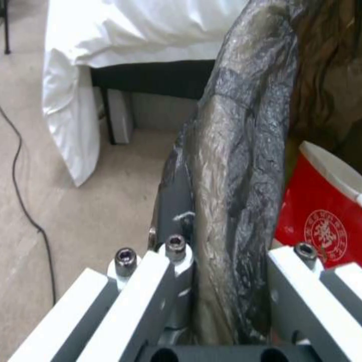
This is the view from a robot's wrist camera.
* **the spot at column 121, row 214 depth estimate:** 67.8 centimetres
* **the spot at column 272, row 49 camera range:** 13.3 centimetres
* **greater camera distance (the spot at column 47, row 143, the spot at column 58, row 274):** the spot at column 47, row 143
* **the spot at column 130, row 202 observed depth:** 70.3 centimetres
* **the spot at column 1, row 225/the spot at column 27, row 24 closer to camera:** the spot at column 1, row 225
